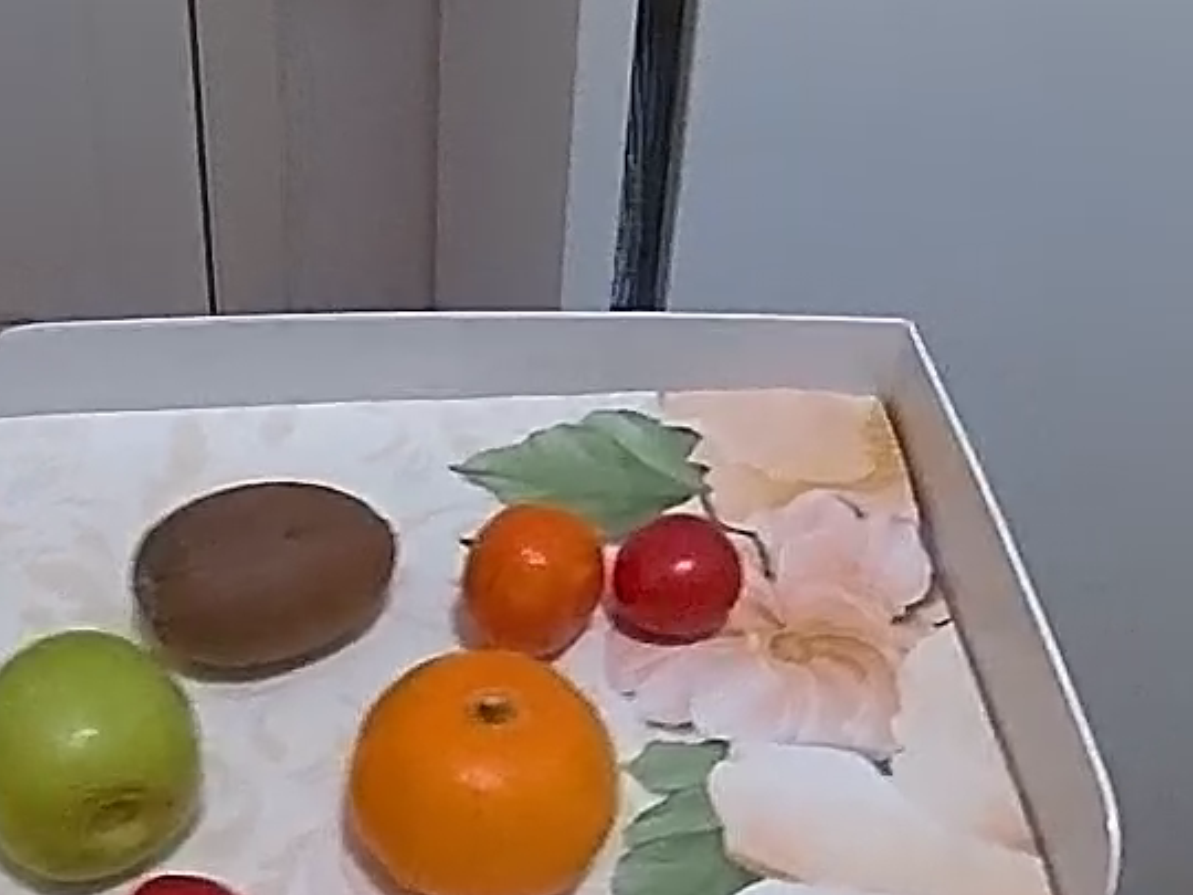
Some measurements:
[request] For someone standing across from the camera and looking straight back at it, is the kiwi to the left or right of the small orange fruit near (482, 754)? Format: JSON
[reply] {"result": "right"}
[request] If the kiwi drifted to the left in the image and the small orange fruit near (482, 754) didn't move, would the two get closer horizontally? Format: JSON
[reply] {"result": "no"}
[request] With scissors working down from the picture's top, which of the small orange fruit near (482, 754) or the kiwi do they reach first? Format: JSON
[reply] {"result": "the kiwi"}
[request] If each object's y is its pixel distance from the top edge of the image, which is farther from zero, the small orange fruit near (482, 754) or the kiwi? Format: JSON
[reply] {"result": "the small orange fruit"}
